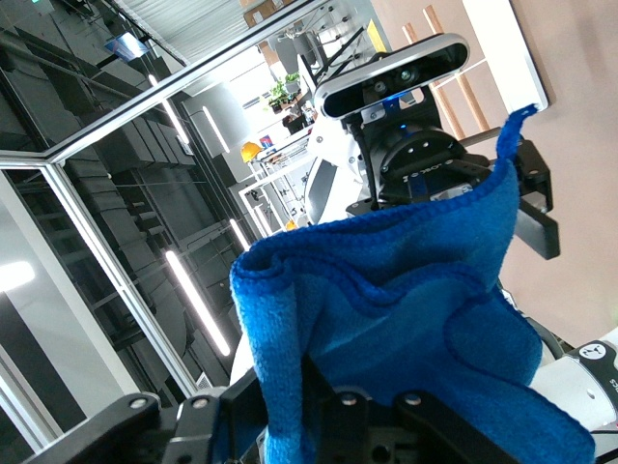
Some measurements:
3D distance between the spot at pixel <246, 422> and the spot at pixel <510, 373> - 98mm
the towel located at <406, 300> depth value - 123mm
